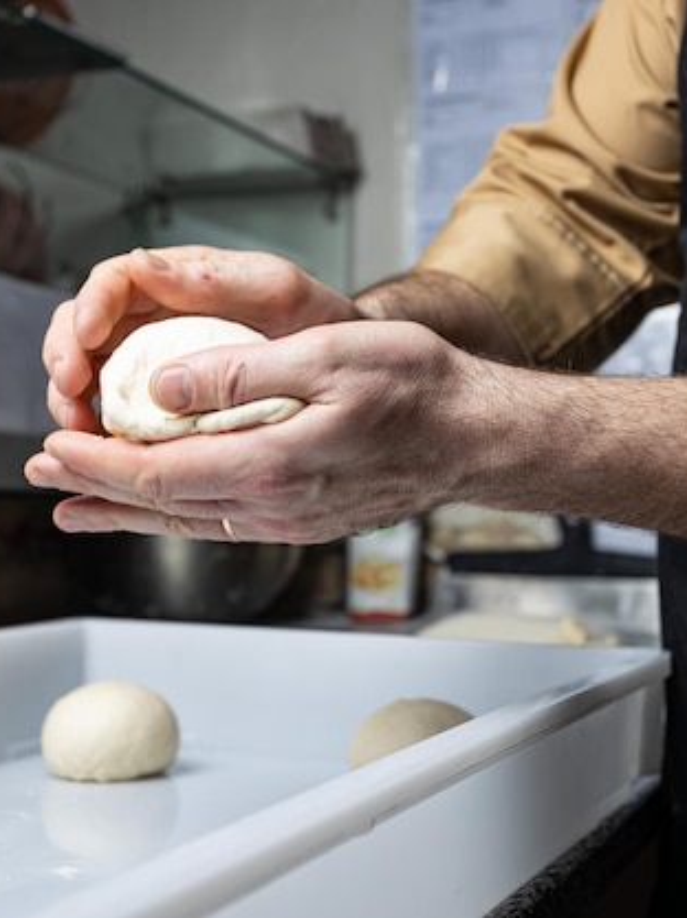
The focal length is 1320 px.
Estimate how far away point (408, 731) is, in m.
0.976
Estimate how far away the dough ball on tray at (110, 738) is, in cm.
101.8
